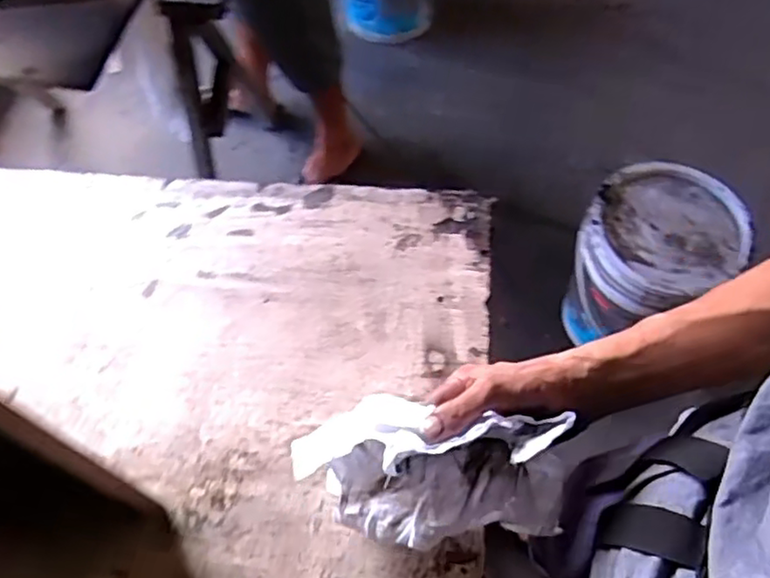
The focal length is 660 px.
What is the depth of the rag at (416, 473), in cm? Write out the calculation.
Edge pixels: (290, 449), (566, 477)
Physical size ≈ 20.6 cm
Size in pixels = √((566 - 290)² + (477 - 449)²) = 277 px
Distance from the camera = focal length × physical size / size in pixels = 660 × 20.6 / 277 = 49.1 cm
